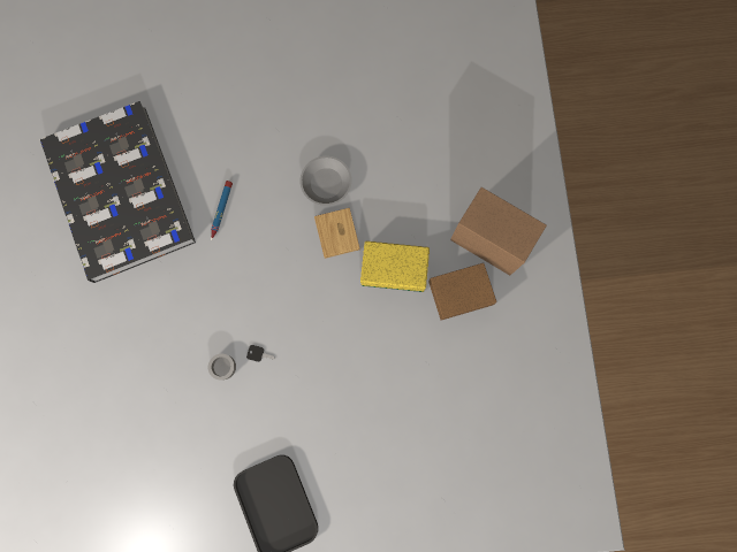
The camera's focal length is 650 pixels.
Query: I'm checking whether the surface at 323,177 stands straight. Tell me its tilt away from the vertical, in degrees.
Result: Around 90 deg
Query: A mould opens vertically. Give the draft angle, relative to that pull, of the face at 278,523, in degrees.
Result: Around 90 deg
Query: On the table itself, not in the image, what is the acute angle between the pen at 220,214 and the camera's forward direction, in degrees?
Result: Around 18 deg
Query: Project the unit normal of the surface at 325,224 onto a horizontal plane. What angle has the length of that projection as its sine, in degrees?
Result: Around 0 deg
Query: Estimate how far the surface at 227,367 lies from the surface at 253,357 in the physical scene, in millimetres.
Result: Around 40mm
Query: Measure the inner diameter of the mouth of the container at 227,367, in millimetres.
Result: Around 27mm
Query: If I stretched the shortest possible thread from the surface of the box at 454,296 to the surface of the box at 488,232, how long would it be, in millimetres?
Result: Around 11mm
